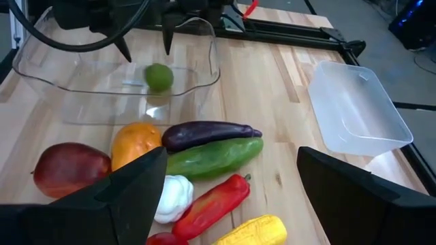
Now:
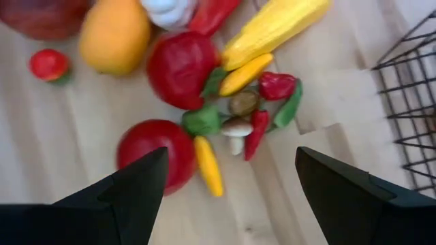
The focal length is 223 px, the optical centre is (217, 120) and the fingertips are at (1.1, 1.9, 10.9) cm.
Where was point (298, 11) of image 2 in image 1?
[261, 244]
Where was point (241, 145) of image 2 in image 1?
out of view
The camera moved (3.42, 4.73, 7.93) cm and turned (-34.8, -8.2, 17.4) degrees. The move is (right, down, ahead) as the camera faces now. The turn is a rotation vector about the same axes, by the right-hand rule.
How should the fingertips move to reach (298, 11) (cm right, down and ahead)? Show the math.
In image 1: (261, 244)
Lens distortion: small
With the camera's turn undone = (261, 244) rotated by (34.8, 8.2, -17.4) degrees = (302, 79)
Disparity in y = 79 - 11 = 68 px
Pixels from centre = 79 - 120 = -41 px
Depth = (focal length × move down - pixels from centre × move ahead) / disparity = (223 × 4.73 - (-41) × 7.93) / 68 = (1054.79 - (-325.13)) / 68 = 1379.92 / 68 = 20.3 cm
Right of the camera = (x - centre x) × depth / focal length = (298 - 217) × 20.3 / 223 = 7.4 cm
Down from the camera = (y - centre y) × depth / focal length = (11 - 120) × 20.3 / 223 = -9.9 cm
From the fingertips = (right, down, depth) - fingertips = (7.4, -9.9, 20.3) - (1.1, 1.9, 10.9) = (6.3, -11.8, 9.4) cm
Would closing now pinch that exact spot? no
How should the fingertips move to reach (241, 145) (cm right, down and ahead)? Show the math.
In image 1: out of view, so can't triangulate
Depth by eye ≈ 21.5 cm
Right of the camera = (x - centre x) × depth / focal length = (241 - 217) × 21.5 / 223 = 2.3 cm
Down from the camera = (y - centre y) × depth / focal length = (145 - 120) × 21.5 / 223 = 2.4 cm
From the fingertips = (right, down, depth) - fingertips = (2.3, 2.4, 21.5) - (1.1, 1.9, 10.9) = (1.2, 0.5, 10.6) cm
Would closing now pinch that exact spot? no
